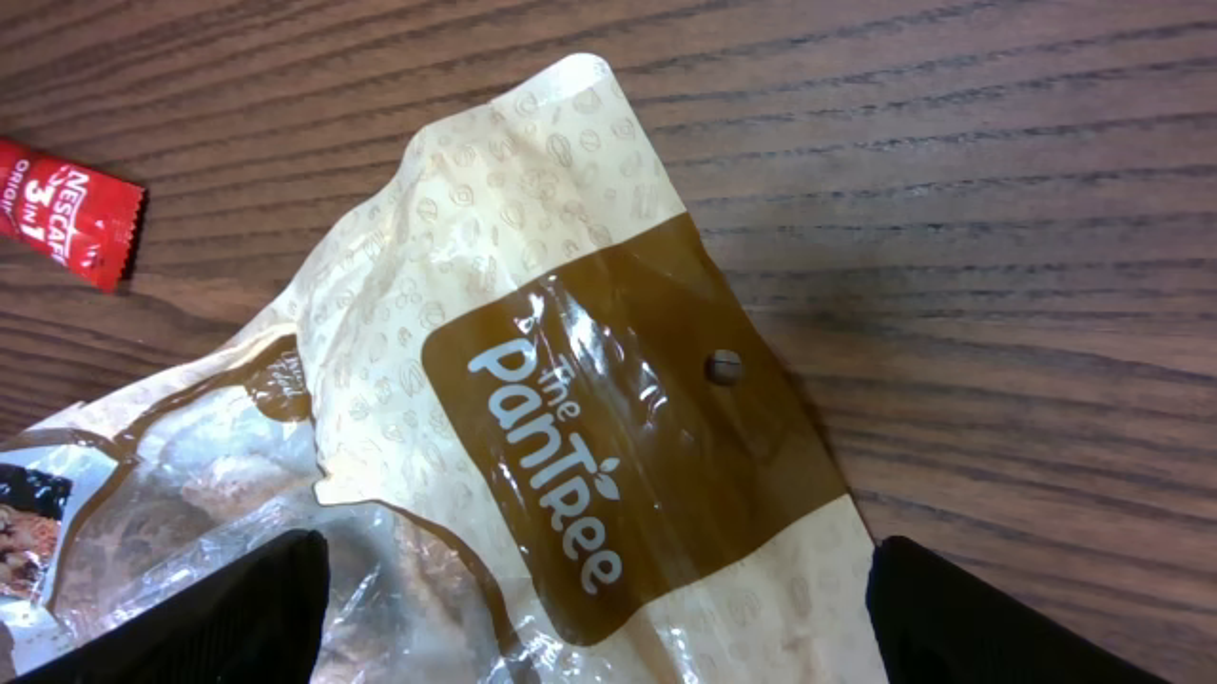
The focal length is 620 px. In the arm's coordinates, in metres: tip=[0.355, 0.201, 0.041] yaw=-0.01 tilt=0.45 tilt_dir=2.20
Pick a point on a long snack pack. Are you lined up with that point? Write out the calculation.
Long snack pack: at (580, 493)
Where the gripper would land: (642, 504)
Gap right in the picture ~ -0.012 m
Gap up in the picture ~ 0.003 m
Picture right, in the arm's axes = (cos(yaw), sin(yaw)) = (cos(-0.01), sin(-0.01)) = (1.000, -0.010)
Picture up, in the arm's axes = (-sin(yaw), cos(yaw)) = (0.010, 1.000)
Move = gap right * picture right + gap up * picture up = -0.012 * (1.000, -0.010) + 0.003 * (0.010, 1.000) = (-0.012, 0.003) m
Goal = tip + move = (0.355, 0.201) + (-0.012, 0.003) = (0.343, 0.204) m
Length of the move = sqrt((-0.012)**2 + 0.003**2) = 0.012 m
Lined up (within 0.02 m)? 0.012 < 0.02, so yes
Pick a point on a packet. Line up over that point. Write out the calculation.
Packet: at (69, 208)
Where the gripper would land: (642, 504)
Gap right in the picture ~ -0.179 m
Gap up in the picture ~ 0.067 m
Picture right, in the arm's axes = (cos(yaw), sin(yaw)) = (cos(-0.01), sin(-0.01)) = (1.000, -0.010)
Picture up, in the arm's axes = (-sin(yaw), cos(yaw)) = (0.010, 1.000)
Move = gap right * picture right + gap up * picture up = -0.179 * (1.000, -0.010) + 0.067 * (0.010, 1.000) = (-0.178, 0.069) m
Goal = tip + move = (0.355, 0.201) + (-0.178, 0.069) = (0.177, 0.270) m
Length of the move = sqrt((-0.178)**2 + 0.069**2) = 0.191 m
Already lined up (within 0.02 m)? 0.191 >= 0.02, so no
